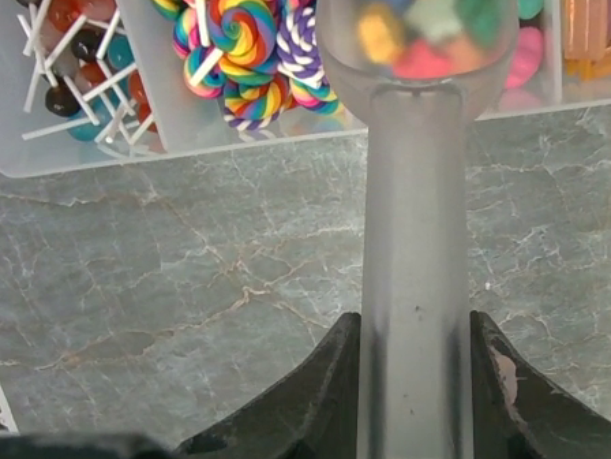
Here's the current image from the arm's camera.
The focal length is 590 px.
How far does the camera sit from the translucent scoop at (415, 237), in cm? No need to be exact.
The translucent scoop at (415, 237) sits about 14 cm away.
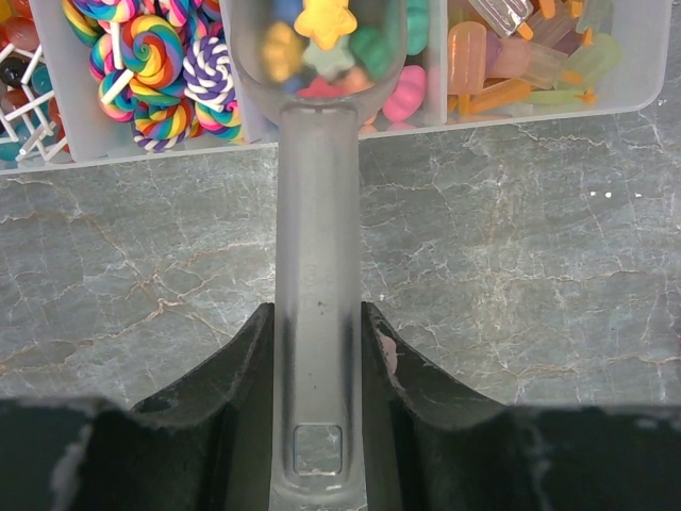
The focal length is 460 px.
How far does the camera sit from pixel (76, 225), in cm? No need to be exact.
Pixel (76, 225) sits about 24 cm away.
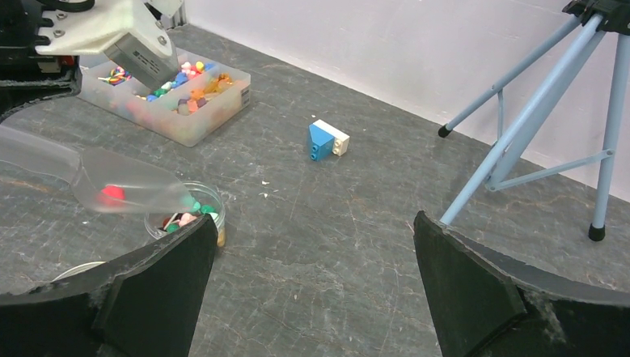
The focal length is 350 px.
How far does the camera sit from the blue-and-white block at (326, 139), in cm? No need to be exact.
The blue-and-white block at (326, 139) sits about 55 cm away.
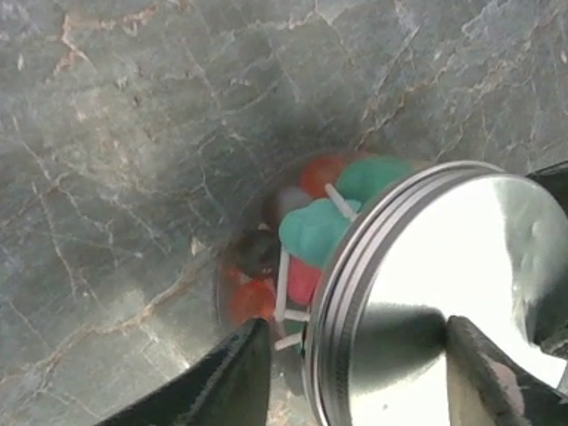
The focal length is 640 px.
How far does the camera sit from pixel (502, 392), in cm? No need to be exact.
Pixel (502, 392) sits about 9 cm away.
